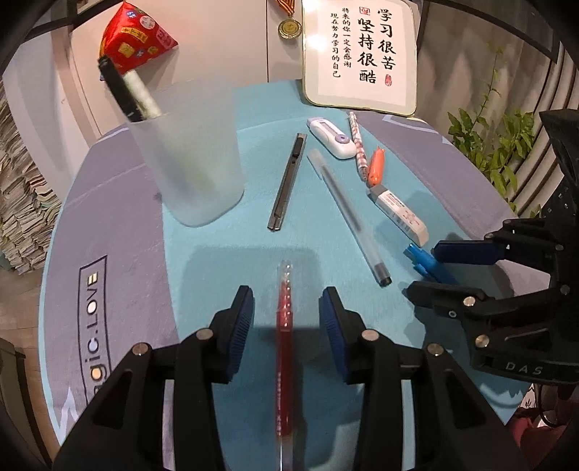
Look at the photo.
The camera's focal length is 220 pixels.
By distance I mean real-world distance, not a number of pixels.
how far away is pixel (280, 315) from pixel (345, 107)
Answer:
12.0 inches
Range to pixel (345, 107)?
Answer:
11.4 inches
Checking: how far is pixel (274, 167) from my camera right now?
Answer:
8.1 inches
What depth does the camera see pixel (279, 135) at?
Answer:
9.4 inches
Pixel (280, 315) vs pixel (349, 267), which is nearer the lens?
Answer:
Pixel (280, 315)
